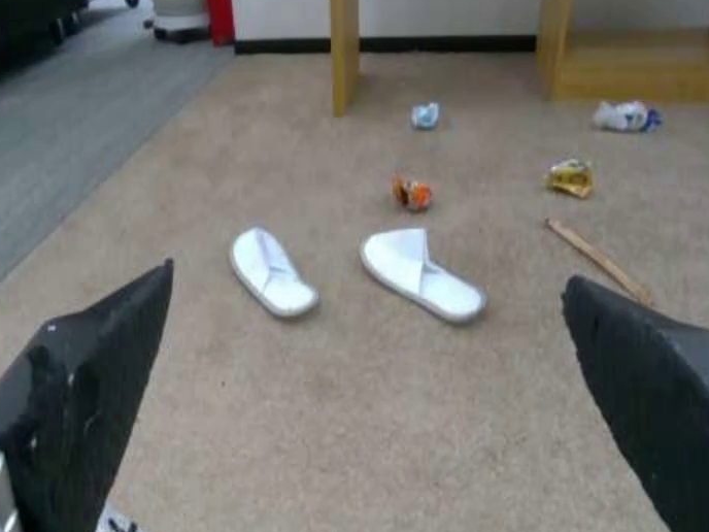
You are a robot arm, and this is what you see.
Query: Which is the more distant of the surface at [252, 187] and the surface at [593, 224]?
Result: surface at [252, 187]
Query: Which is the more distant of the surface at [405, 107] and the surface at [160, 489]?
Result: surface at [405, 107]
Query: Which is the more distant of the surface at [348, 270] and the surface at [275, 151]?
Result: surface at [275, 151]
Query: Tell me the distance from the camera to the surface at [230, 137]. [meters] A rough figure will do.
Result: 1.5
